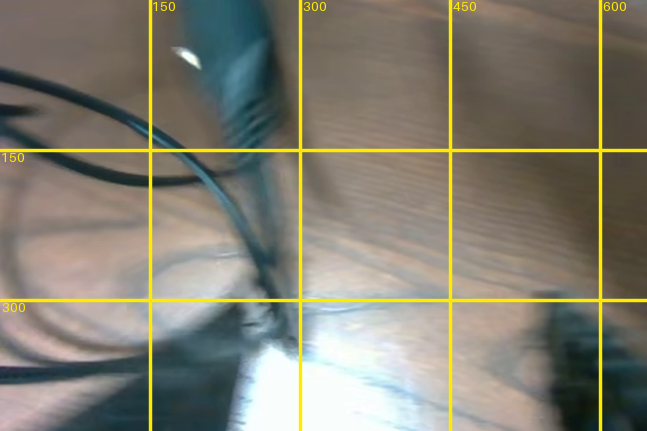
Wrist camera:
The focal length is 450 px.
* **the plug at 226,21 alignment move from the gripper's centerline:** 11 cm left, 5 cm up
